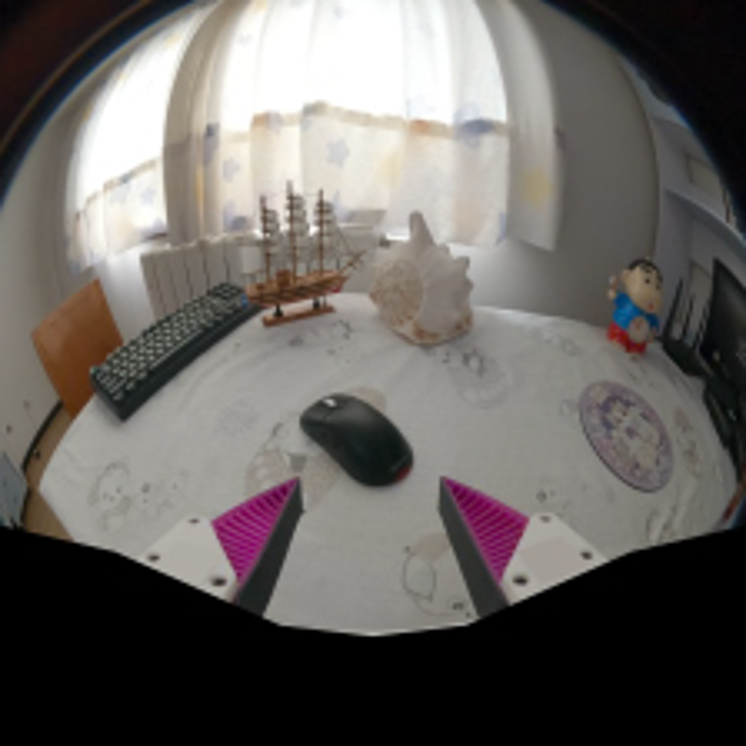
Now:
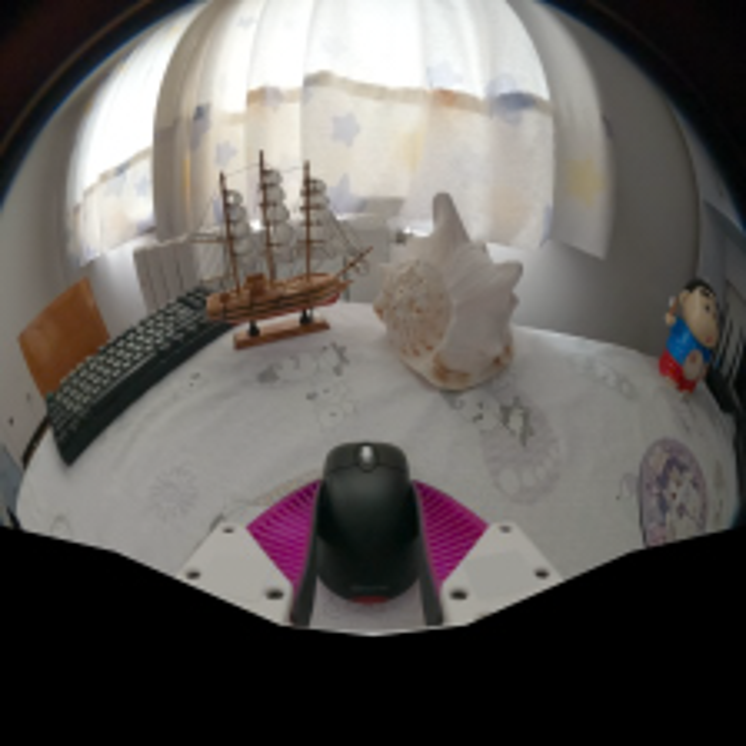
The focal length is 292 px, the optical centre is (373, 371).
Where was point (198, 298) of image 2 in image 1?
[226, 290]
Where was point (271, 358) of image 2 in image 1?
[296, 330]
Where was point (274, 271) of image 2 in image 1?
[295, 268]
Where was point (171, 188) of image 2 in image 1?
[185, 198]
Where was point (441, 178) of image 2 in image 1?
[415, 193]
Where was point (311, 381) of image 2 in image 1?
[328, 343]
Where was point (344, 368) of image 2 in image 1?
[351, 334]
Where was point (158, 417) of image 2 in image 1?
[212, 374]
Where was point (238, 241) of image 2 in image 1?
[272, 245]
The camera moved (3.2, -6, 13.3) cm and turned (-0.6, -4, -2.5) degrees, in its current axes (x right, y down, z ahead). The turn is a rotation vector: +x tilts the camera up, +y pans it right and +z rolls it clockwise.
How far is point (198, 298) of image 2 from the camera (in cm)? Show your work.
In image 1: (226, 290)
Lens distortion: too large to triangulate
Depth by eye ≈ 39.4 cm
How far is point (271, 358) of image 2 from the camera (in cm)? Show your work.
In image 1: (296, 330)
Lens distortion: small
Corrected for the turn = (296, 330) rotated by (0.6, 4, 2.5) degrees = (319, 325)
Disparity in x = 319 - 271 = 48 px
Pixels from centre = 319 - 373 = -54 px
Depth = (focal length × move right - pixels from centre × move ahead) / disparity = (292 × 3.2 - (-54) × 13.3) / 48 = (934.4 - (-718.2)) / 48 = 1652.6 / 48 = 34.4 cm
